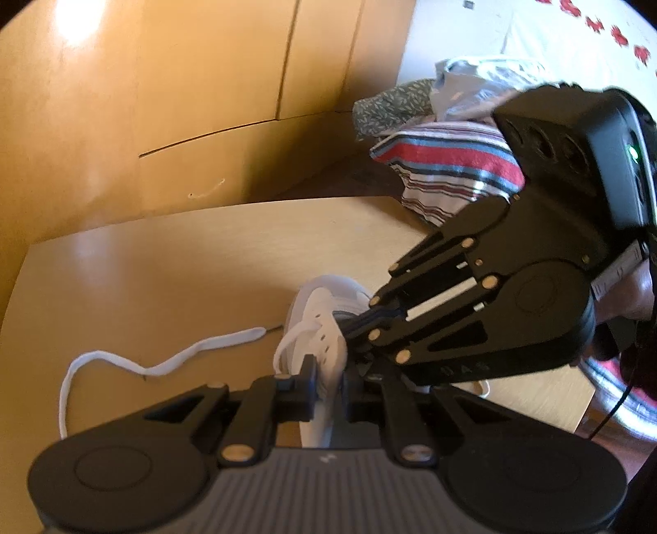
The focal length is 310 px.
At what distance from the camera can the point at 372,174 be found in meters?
1.23

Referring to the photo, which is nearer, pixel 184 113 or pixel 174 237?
pixel 174 237

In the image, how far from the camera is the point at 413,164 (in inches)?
18.41

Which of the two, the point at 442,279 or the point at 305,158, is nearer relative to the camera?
the point at 442,279

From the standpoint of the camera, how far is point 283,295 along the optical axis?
32.6cm

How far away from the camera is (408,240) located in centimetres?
47.8

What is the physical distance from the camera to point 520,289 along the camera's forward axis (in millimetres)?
111

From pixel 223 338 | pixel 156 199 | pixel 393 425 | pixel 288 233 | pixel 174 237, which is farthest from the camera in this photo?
pixel 156 199

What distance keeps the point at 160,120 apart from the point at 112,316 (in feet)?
1.16

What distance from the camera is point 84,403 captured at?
17.9 cm

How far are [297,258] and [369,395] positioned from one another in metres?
0.29

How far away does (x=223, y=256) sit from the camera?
1.165 ft

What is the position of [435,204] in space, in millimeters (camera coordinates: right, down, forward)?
(181, -144, 485)

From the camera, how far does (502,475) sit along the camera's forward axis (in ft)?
0.16

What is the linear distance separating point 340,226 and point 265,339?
0.24 meters

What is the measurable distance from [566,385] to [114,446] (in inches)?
17.44

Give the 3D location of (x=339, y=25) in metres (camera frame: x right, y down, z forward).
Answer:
(0.036, -0.830, 0.701)

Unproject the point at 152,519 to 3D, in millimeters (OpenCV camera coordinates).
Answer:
(-32, 42, 38)

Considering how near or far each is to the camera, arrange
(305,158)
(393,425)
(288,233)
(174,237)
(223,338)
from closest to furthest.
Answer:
(393,425) < (223,338) < (174,237) < (288,233) < (305,158)

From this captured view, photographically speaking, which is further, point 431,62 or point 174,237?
point 431,62

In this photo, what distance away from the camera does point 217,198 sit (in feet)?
2.15

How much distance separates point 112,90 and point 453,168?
53.1 cm

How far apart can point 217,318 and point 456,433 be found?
0.842ft
